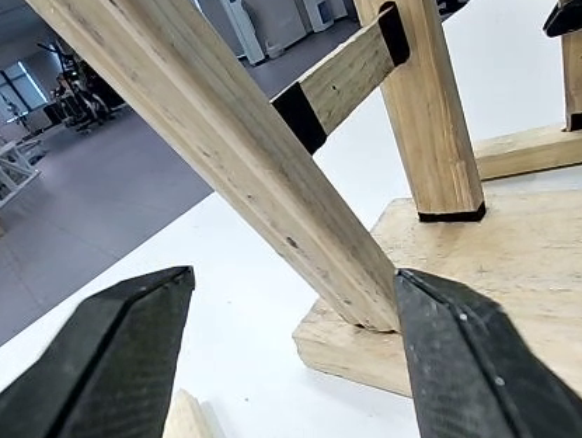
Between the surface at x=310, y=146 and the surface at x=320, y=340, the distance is 10.2 cm.
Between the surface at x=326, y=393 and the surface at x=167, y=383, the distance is 14.8 cm.
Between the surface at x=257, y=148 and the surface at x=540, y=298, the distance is 14.0 cm.
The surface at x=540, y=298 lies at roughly 18.0 cm from the camera.
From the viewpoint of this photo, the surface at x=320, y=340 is 21.4 cm away.
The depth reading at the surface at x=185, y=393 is 22.9 cm.
